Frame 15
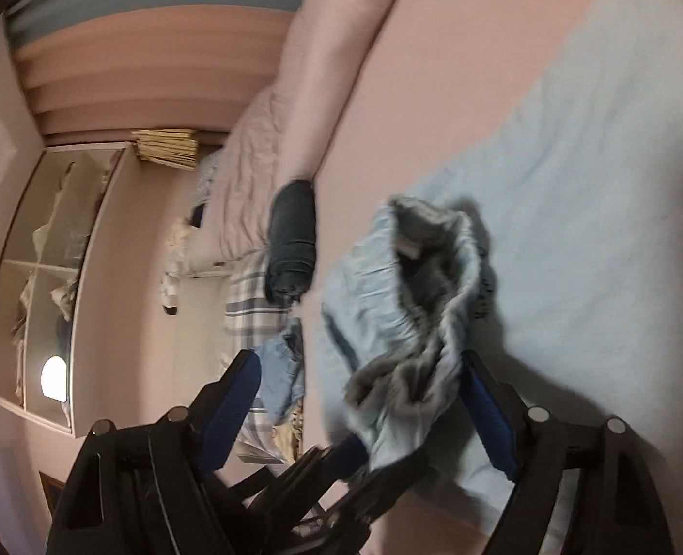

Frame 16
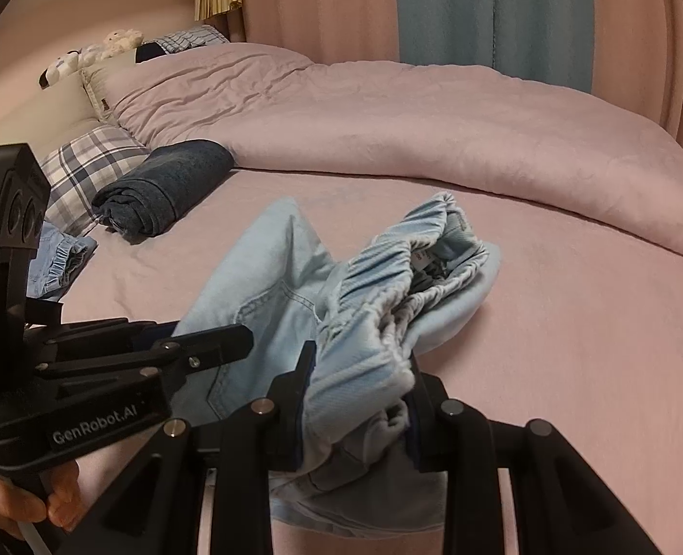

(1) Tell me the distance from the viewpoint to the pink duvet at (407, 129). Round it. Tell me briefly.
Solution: I'd estimate 0.37m.
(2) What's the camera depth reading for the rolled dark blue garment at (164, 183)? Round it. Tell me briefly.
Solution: About 0.38m from the camera.
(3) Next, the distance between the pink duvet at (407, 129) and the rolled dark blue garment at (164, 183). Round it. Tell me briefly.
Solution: It's about 0.36m.
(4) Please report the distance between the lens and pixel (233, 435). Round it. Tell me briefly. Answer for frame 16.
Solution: I'd say 0.07m.
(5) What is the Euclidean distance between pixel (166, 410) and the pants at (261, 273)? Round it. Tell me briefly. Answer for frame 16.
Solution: Close to 0.10m.
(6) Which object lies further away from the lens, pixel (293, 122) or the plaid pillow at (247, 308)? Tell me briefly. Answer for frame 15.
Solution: That would be the plaid pillow at (247, 308).
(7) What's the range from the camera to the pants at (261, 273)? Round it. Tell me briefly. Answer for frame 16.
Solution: Around 0.18m.
